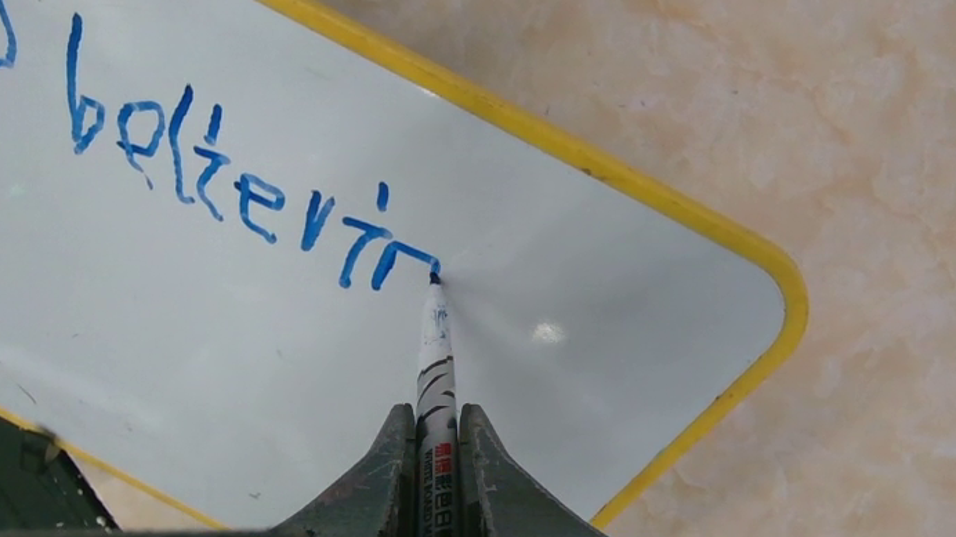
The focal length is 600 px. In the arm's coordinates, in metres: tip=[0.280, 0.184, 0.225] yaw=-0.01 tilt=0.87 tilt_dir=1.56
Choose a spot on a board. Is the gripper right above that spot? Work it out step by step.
Board: pixel (185, 178)
Going straight down, the gripper lands at: (449, 369)
Error right in the picture ≈ -0.088 m
Error up in the picture ≈ 0.072 m
Picture right, in the arm's axes = (cos(yaw), sin(yaw)) = (cos(-0.01), sin(-0.01)) = (1.000, -0.010)
Picture up, in the arm's axes = (-sin(yaw), cos(yaw)) = (0.010, 1.000)
Move = error right * picture right + error up * picture up = -0.088 * (1.000, -0.010) + 0.072 * (0.010, 1.000) = (-0.087, 0.073) m
Goal = tip + move = (0.280, 0.184) + (-0.087, 0.073) = (0.193, 0.257) m
Length of the move = sqrt((-0.087)^2 + 0.073^2) = 0.114 m
Lined up (within 0.02 m)? 0.114 >= 0.02, so no
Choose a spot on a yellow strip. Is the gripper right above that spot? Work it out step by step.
Yellow strip: pixel (784, 272)
Going straight down, the gripper lands at: (449, 369)
Error right in the picture ≈ 0.094 m
Error up in the picture ≈ 0.039 m
Picture right, in the arm's axes = (cos(yaw), sin(yaw)) = (cos(-0.01), sin(-0.01)) = (1.000, -0.010)
Picture up, in the arm's axes = (-sin(yaw), cos(yaw)) = (0.010, 1.000)
Move = error right * picture right + error up * picture up = 0.094 * (1.000, -0.010) + 0.039 * (0.010, 1.000) = (0.094, 0.038) m
Goal = tip + move = (0.280, 0.184) + (0.094, 0.038) = (0.374, 0.222) m
Length of the move = sqrt(0.094^2 + 0.038^2) = 0.101 m
Lined up (within 0.02 m)? 0.101 >= 0.02, so no
